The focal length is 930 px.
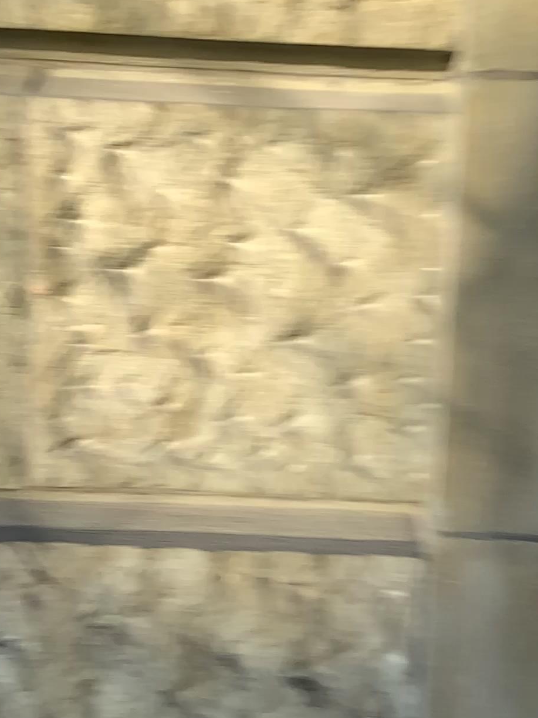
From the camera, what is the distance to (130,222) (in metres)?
1.03

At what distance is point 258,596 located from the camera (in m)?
1.12

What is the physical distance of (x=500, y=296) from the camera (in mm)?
1001

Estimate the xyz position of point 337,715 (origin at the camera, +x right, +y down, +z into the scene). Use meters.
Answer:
(0.08, 0.43, 1.15)

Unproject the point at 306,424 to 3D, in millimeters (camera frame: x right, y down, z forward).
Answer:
(44, 75, 1073)

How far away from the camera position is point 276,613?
1123mm

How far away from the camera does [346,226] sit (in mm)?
1027

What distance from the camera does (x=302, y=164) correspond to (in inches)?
39.9

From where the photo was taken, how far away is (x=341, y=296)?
1.04 metres

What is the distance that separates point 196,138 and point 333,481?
418mm

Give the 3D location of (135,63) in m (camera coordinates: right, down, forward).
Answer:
(-0.15, -0.33, 1.05)

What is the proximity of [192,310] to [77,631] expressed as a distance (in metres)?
0.42

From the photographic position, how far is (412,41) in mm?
971

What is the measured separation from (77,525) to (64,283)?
0.98 feet

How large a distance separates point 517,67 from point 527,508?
48 cm

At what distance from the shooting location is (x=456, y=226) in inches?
39.7

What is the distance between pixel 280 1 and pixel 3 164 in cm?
35
